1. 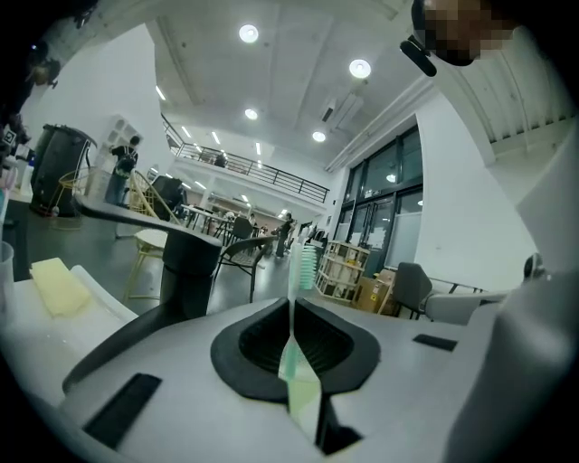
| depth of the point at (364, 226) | 353 centimetres |
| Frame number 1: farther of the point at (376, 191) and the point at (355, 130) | the point at (355, 130) |
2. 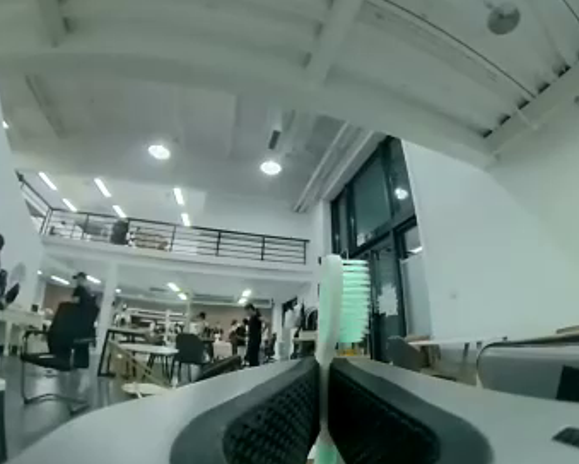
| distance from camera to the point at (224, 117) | 569 centimetres |
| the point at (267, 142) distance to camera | 638 centimetres |
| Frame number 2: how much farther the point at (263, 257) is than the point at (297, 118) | 197 centimetres |
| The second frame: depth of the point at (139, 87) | 484 centimetres |
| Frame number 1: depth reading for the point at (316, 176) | 621 centimetres |
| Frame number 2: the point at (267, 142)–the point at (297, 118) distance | 139 centimetres |
